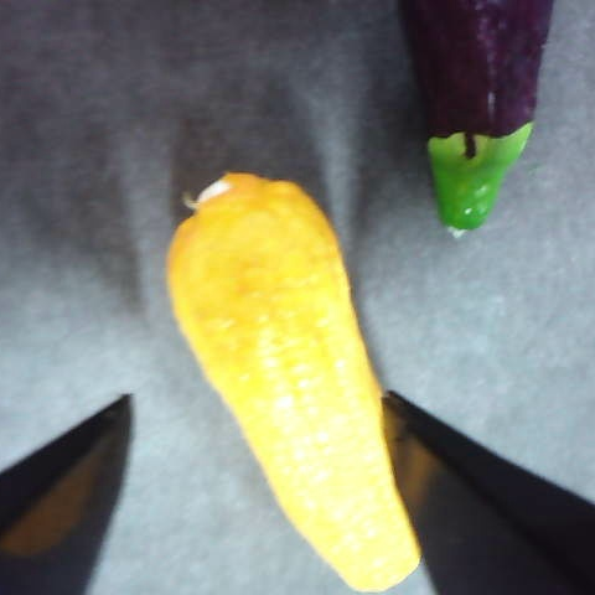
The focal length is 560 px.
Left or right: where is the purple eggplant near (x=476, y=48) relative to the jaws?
Right, that's it.
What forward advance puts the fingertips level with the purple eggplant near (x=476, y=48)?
27 millimetres or so.
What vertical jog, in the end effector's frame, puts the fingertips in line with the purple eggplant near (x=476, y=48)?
The gripper should go 80 millimetres up.
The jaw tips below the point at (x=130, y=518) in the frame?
No.
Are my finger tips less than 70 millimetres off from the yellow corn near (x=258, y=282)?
yes
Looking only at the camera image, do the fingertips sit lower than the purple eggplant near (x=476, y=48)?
Yes.
